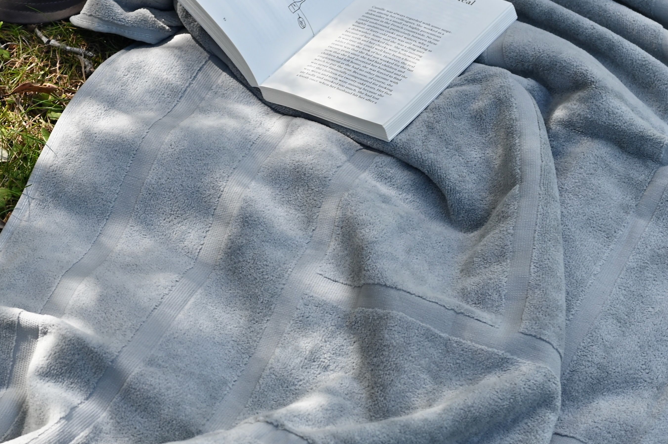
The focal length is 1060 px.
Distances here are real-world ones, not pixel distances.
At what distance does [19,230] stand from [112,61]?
0.50 meters

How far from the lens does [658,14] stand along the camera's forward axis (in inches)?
101

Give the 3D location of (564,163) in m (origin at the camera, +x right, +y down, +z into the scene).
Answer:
(0.47, -0.12, 2.29)

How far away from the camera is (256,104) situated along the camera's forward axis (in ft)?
7.69

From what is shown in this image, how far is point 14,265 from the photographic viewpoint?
6.70ft

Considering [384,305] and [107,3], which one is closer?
[384,305]

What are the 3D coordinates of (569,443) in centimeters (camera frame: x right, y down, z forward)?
(40, 38, 192)

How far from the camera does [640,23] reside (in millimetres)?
2492

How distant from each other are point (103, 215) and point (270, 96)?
461mm

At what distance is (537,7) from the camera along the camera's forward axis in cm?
250

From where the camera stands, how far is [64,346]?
6.17 ft

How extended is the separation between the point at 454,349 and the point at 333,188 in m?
0.43

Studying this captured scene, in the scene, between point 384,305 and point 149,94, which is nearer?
point 384,305

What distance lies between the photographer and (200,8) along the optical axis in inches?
91.5

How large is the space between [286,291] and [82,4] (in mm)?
965

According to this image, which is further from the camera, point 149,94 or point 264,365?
point 149,94

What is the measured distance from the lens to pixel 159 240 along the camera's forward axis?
2.12 m

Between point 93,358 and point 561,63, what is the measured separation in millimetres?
1191

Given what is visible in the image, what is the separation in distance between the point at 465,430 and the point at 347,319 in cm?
32

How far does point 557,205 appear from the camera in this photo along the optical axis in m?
2.12

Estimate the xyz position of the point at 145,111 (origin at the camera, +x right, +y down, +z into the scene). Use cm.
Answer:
(-41, -24, 230)
